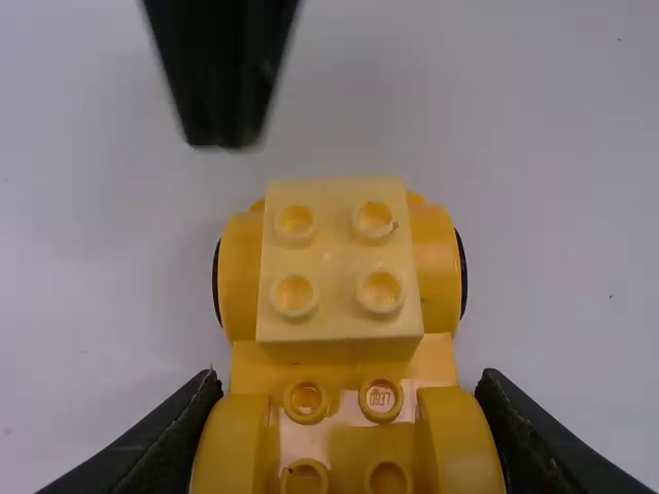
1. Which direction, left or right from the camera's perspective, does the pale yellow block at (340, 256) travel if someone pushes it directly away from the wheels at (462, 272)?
Left.
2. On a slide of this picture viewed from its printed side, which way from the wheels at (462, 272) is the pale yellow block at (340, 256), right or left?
Left.
